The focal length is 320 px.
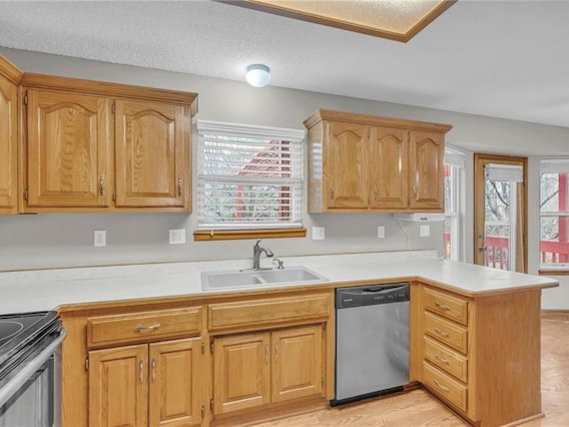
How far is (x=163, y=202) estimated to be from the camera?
85.6 inches

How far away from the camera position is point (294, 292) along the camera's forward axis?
2062 millimetres

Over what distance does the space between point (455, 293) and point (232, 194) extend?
5.85 feet

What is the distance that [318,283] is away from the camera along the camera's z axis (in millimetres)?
2103

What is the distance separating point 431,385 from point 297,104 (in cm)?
242

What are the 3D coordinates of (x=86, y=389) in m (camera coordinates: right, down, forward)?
(-1.03, 0.92, 1.70)

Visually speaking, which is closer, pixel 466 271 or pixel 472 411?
pixel 472 411

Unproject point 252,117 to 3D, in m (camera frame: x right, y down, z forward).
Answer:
(-0.26, -0.80, 2.69)

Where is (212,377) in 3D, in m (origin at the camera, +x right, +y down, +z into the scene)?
(-0.43, 0.98, 1.92)

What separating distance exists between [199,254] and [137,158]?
2.80ft

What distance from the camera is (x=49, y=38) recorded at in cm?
204

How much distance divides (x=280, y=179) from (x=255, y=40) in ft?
3.60

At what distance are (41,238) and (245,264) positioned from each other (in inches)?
55.7

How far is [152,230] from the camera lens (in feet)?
7.99

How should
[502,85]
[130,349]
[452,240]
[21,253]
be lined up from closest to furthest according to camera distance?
[130,349], [21,253], [502,85], [452,240]

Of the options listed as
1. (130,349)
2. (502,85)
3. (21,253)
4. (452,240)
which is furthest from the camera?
(452,240)

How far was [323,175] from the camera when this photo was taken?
8.33 ft

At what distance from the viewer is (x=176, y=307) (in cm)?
184

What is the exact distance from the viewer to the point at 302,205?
9.26ft

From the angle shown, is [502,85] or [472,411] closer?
[472,411]

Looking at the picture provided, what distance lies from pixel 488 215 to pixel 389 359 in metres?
2.71

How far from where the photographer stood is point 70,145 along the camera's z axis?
201 cm

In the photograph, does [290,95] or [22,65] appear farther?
[290,95]
